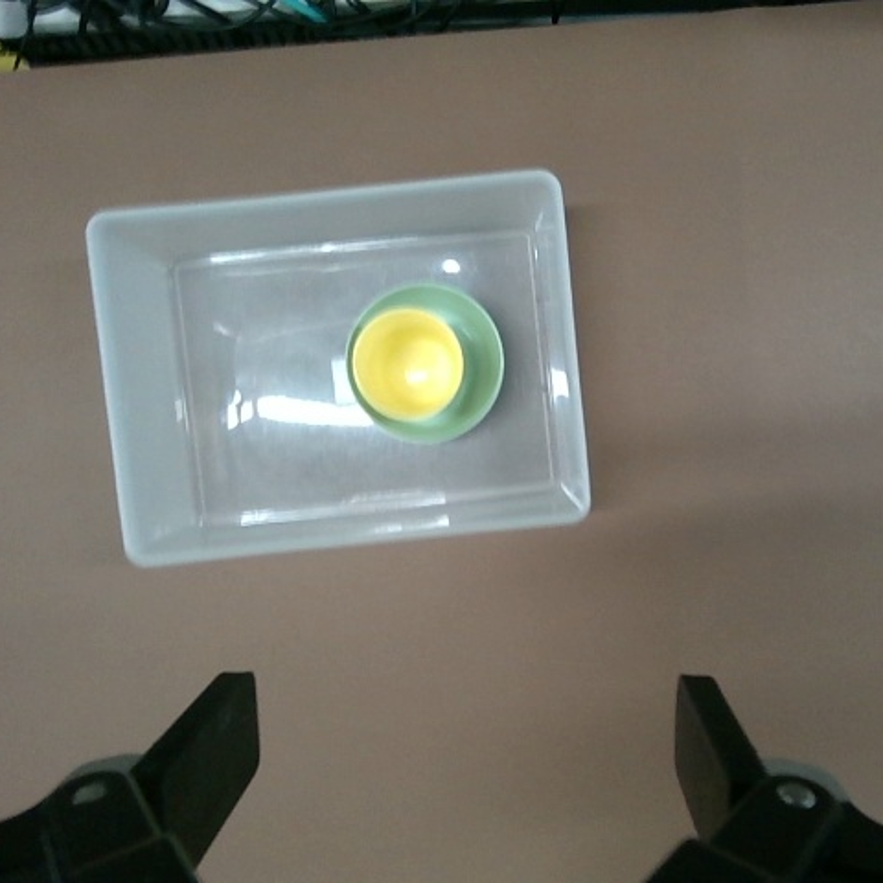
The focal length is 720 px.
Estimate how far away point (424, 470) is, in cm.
58.3
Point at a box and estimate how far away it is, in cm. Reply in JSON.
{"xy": [140, 407], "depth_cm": 51.1}
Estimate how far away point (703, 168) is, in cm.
58.2
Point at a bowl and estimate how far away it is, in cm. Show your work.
Pixel: (479, 368)
Edges: (424, 284), (424, 444)
Apparent size = 444 - 284 = 160 px
True size ≈ 12.0 cm
Distance = focal length * true size / apparent size = 720 * 12.0 / 160 = 54.0 cm
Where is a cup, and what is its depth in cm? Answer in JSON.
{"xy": [409, 361], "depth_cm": 50.1}
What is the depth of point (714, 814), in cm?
12.0
